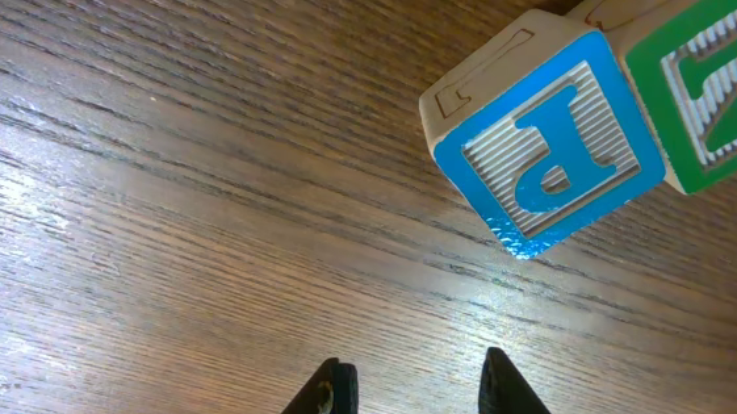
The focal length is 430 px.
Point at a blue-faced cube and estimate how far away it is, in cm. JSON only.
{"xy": [543, 145], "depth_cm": 6.7}
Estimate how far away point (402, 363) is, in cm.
13.8
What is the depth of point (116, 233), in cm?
11.0
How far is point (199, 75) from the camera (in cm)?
9.0
